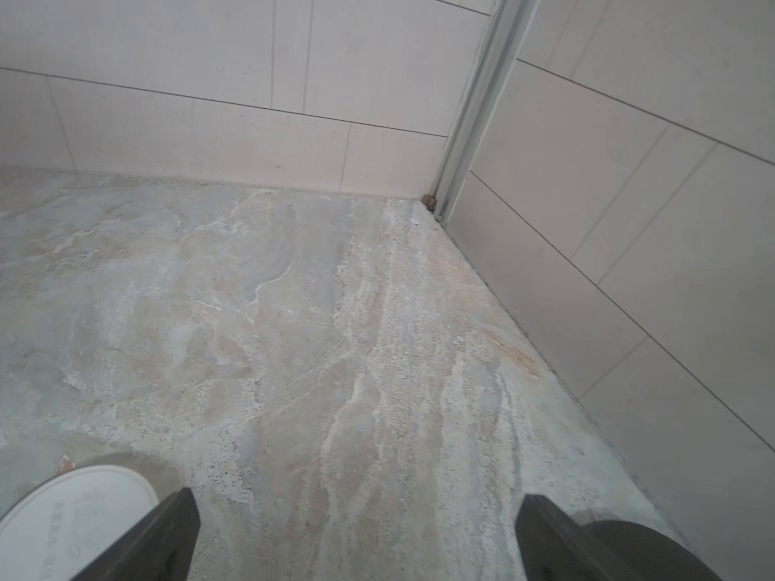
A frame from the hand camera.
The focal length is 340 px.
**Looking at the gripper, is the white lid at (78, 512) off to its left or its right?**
Left!

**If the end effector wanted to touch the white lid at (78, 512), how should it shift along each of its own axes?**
12.9 cm to the left / 5.7 cm down / 3.8 cm forward

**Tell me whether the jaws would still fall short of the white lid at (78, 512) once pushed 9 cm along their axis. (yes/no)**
no

